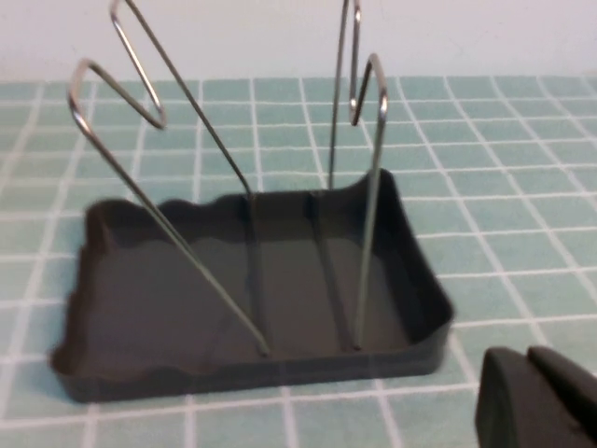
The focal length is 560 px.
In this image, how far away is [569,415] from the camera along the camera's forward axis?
8.8 centimetres

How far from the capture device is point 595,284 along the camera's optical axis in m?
0.427

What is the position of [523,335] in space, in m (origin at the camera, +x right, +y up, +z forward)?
(0.152, -0.066, 0.381)

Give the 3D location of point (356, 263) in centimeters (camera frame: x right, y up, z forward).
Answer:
(4.5, -2.0, 41.9)

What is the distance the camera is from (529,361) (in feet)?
0.349

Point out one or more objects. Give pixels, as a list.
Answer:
- rack [253, 281]

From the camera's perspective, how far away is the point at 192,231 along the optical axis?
1.382 ft

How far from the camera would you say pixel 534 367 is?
0.340 ft

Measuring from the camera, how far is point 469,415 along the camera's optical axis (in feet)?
1.083

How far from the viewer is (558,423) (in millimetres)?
85

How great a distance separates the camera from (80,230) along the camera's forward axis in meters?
0.402
